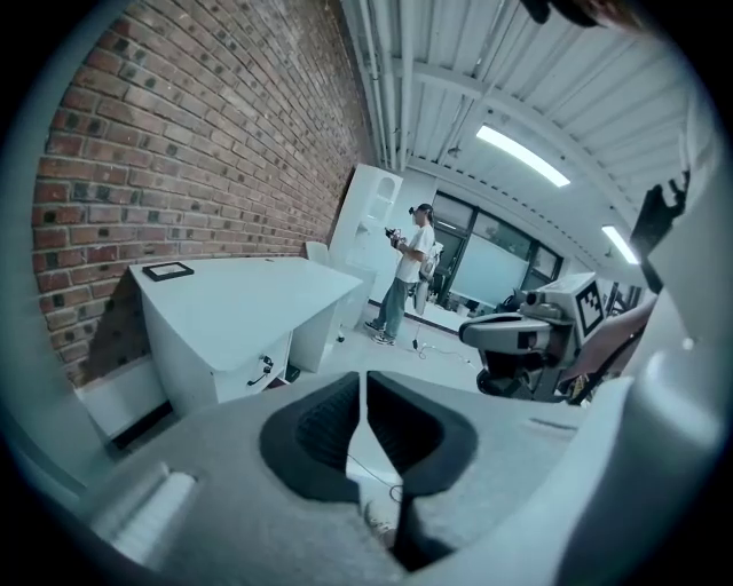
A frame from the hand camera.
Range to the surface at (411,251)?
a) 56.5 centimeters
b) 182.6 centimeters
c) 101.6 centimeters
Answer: b
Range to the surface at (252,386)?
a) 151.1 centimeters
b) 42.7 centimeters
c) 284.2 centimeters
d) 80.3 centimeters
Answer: b
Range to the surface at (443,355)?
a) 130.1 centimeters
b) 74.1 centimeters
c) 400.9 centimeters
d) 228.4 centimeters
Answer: d
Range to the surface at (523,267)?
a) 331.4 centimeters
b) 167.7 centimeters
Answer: a
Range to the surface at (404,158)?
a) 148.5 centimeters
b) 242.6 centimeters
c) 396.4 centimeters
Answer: b
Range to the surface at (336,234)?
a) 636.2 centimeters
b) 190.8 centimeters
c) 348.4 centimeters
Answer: b
